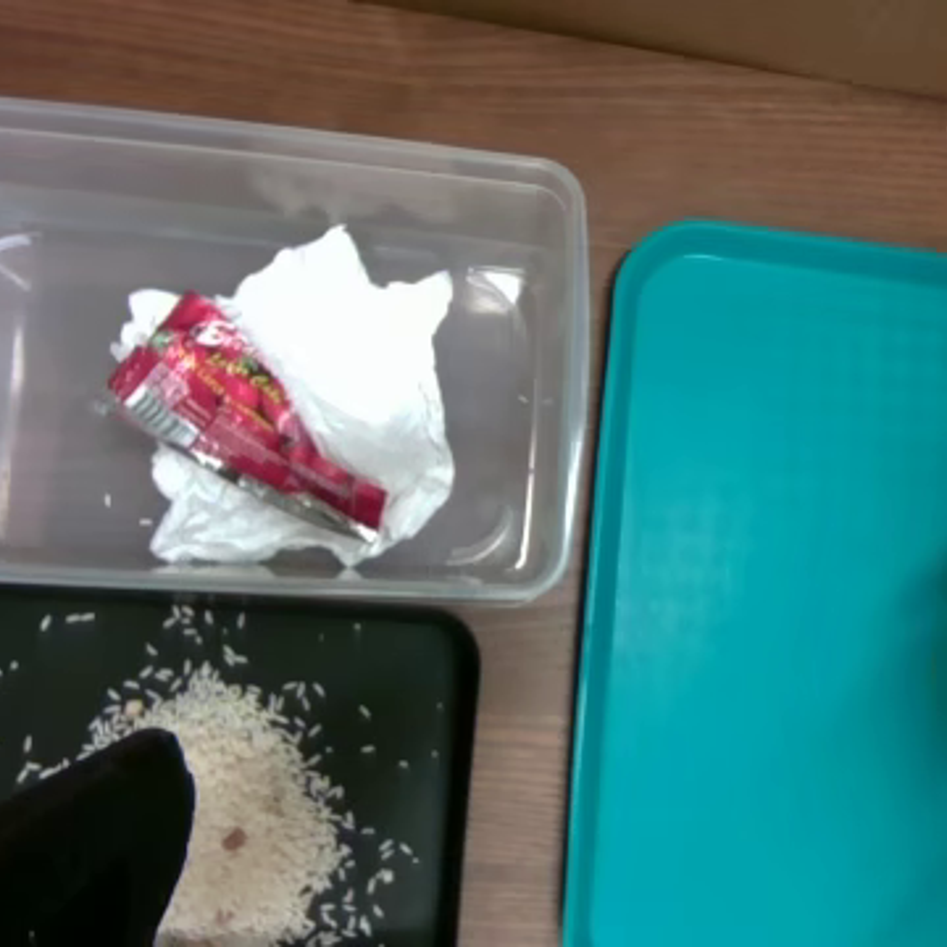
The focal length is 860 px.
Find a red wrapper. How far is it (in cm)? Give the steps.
Location: (193, 385)
Edge pixels: (150, 341), (336, 527)
Size in the image = sqrt((336 - 150)**2 + (527 - 341)**2) = 263 px
Physical size ~ 11.4 cm
Distance from the camera = focal length * physical size / size in the image = 860 * 11.4 / 263 = 37.3 cm
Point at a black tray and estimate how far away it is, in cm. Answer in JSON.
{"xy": [393, 656], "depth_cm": 42.3}
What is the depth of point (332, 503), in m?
0.378
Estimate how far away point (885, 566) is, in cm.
46.9
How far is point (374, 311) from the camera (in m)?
0.423
